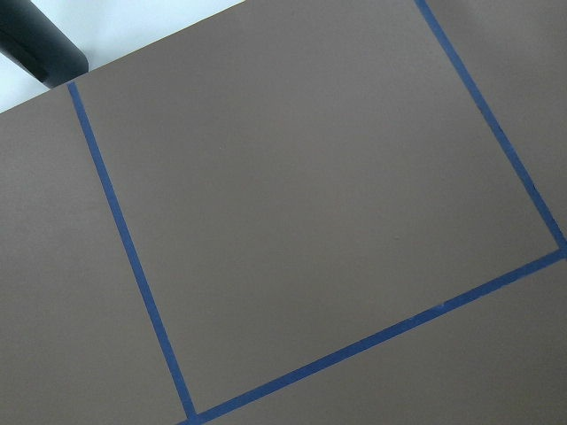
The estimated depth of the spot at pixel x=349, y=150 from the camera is 43.6 cm.
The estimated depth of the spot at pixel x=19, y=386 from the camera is 41.8 cm.
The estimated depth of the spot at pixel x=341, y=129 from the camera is 44.0 cm.
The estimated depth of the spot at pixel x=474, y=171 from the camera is 42.2 cm.
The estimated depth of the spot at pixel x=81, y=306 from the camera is 42.8 cm.
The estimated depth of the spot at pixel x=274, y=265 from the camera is 42.1 cm.
